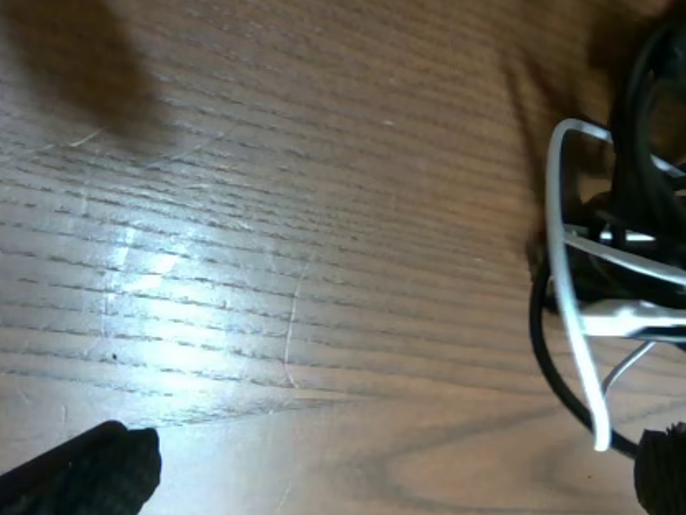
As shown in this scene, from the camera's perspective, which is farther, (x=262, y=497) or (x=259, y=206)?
(x=262, y=497)

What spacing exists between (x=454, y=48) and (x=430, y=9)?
1.2 cm

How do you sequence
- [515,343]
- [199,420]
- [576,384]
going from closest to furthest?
[199,420] < [515,343] < [576,384]

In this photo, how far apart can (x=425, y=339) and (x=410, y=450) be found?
57 mm

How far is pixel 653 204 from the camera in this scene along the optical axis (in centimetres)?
13.4

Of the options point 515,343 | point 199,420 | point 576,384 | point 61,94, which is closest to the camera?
point 61,94

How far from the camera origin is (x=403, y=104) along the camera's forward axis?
0.143 meters

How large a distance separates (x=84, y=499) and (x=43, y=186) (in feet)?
0.251

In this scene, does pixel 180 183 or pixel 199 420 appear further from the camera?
pixel 199 420

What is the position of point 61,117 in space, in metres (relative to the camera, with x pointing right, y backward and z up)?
(-0.061, -0.125, 0.031)

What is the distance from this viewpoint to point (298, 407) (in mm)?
187

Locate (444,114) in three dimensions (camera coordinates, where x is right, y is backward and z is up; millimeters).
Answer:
(29, -147, 40)

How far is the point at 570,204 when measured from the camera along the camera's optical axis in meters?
0.175

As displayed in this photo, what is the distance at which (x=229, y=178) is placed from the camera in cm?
14.1

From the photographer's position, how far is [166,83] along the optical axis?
4.98 inches

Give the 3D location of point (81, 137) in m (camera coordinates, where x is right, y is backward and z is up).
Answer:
(-0.059, -0.128, 0.027)

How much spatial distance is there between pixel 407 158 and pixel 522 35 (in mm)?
46

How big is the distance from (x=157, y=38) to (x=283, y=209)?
5.1 cm

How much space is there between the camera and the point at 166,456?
0.594 feet

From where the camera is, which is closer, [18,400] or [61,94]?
[61,94]

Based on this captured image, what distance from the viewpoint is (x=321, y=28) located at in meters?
0.129

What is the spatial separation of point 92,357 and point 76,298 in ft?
0.065

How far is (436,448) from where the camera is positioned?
8.64 inches
